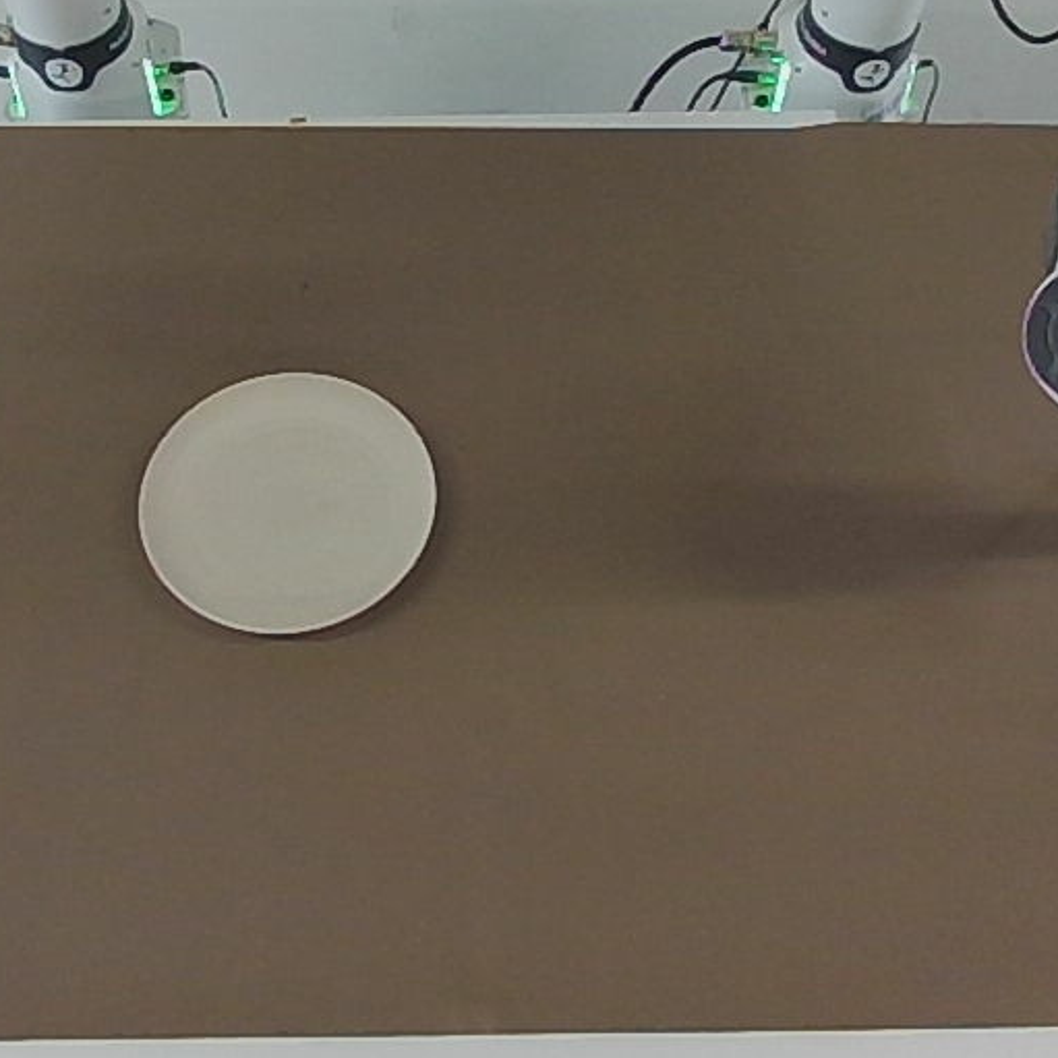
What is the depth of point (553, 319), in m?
1.11
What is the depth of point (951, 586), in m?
0.96
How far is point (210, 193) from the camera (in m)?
1.19
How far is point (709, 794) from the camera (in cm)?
87.5
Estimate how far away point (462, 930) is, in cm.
82.2
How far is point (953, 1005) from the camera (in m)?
0.79
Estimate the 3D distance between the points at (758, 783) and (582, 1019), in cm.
19.7
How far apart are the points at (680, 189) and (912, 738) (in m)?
0.54
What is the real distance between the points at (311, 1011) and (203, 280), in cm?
60.5
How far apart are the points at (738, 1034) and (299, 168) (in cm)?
80.9
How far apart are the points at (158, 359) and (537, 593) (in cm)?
38.1
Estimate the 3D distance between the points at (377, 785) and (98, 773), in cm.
19.3
